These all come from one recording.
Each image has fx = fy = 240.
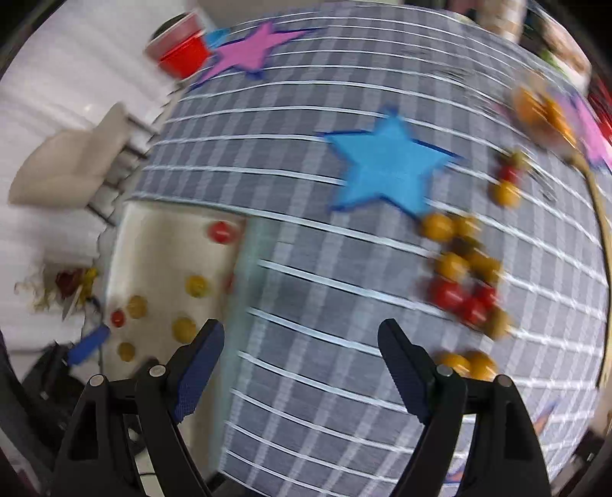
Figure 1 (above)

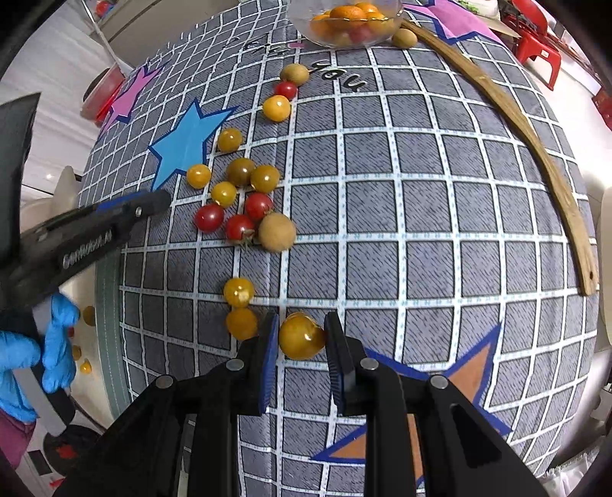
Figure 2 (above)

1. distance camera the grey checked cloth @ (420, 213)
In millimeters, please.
139
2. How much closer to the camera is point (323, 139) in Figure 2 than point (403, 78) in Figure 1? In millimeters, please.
26
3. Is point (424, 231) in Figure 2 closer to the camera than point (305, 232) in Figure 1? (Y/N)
Y
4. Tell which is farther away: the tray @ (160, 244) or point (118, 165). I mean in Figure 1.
point (118, 165)
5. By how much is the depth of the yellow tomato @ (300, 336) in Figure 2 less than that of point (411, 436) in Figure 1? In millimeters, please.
43
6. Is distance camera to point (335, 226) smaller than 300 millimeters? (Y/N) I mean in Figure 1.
Y
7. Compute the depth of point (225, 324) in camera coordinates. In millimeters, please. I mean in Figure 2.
168
